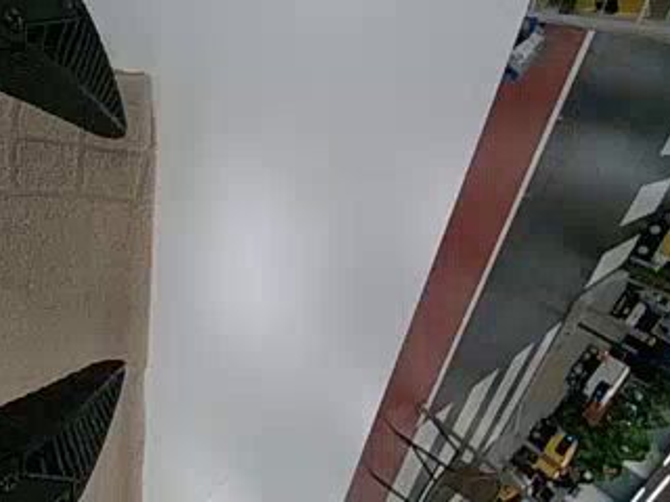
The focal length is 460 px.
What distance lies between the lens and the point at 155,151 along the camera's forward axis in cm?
28.1

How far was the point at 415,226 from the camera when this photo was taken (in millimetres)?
541

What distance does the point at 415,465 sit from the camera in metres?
4.508

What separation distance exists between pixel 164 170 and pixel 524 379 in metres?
6.763

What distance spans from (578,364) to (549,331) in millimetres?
3500

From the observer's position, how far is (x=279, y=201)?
374mm

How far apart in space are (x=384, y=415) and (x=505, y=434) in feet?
15.908

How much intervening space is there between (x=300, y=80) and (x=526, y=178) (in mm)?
3043

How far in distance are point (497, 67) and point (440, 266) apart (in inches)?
92.10

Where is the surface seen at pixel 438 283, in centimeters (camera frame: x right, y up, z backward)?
(63.7, -20.1, -286.9)

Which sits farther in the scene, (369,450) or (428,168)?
(369,450)

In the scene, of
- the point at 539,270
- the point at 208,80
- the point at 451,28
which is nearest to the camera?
the point at 208,80

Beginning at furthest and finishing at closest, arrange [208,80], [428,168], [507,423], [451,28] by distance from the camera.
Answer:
[507,423] → [428,168] → [451,28] → [208,80]

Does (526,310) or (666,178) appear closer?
(526,310)

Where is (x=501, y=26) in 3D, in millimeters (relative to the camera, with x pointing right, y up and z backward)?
(167, 228, -467)

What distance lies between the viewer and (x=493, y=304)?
3.799 metres

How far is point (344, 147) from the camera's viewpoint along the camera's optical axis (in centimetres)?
39.7

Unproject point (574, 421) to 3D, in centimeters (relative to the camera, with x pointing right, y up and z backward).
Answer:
(492.6, -352.6, -966.4)

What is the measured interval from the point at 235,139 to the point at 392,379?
2.965 metres

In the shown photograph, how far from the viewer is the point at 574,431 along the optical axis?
378.08 inches

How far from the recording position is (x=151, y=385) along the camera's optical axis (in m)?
0.372

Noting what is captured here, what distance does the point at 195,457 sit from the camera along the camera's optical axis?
0.458m

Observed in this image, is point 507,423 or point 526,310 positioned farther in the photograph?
point 507,423
